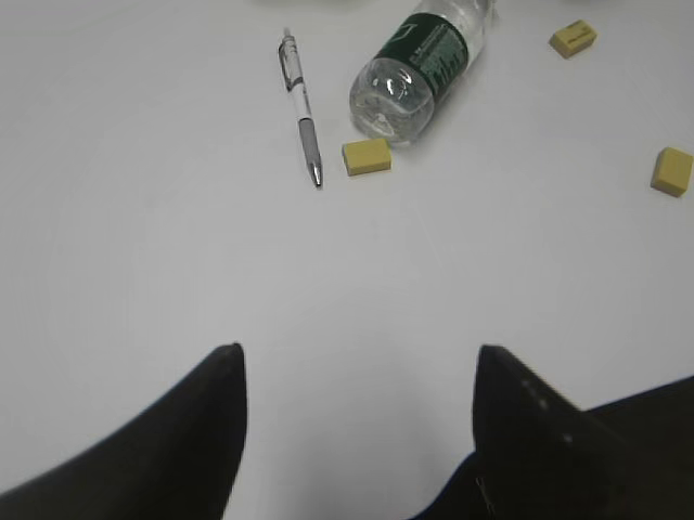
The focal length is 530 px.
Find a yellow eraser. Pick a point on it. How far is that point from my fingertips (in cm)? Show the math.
Where the fingertips would meet: pixel (357, 381), depth ~ 12.0 cm
Yellow eraser: pixel (364, 156), depth ~ 37.7 cm
Forward = object depth - fingertip depth = 37.7 - 12.0 = 25.7 cm
Right of the fingertips ~ 1.0 cm
Down from the fingertips ~ -9.2 cm
Straight-line distance = sqrt(forward**2 + right**2 + down**2) = sqrt(25.7**2 + 1.0**2 + (-9.2)**2) = 27.3 cm
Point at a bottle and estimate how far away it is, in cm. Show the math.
Location: (401, 86)
Edge pixels: (391, 39), (452, 83)
Span in pixels = sqrt((452 - 391)**2 + (83 - 39)**2) = 75 px
Physical span ~ 5.2 cm
Distance from the camera = focal length * physical span / span in pixels = 530 * 5.2 / 75 = 36.7 cm
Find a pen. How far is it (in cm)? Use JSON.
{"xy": [290, 64], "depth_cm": 41.3}
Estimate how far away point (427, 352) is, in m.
0.33
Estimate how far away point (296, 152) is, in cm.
38.7
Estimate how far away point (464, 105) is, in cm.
41.7
